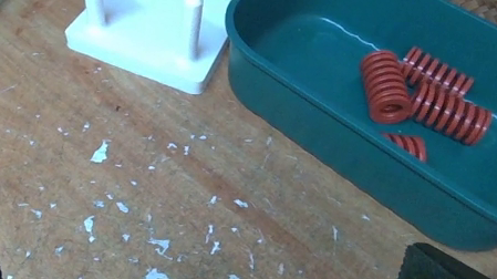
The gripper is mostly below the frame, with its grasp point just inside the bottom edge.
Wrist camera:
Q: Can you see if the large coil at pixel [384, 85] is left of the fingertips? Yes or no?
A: No.
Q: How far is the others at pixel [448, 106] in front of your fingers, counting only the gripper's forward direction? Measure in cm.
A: Still 21.4 cm.
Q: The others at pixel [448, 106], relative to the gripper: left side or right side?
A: right
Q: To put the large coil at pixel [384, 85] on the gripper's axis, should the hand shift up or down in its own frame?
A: It's down.
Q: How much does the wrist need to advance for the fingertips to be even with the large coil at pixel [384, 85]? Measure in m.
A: About 0.226 m, forward only.
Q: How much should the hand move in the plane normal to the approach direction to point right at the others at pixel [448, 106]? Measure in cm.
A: Move the gripper 18.0 cm to the right and 6.1 cm down.
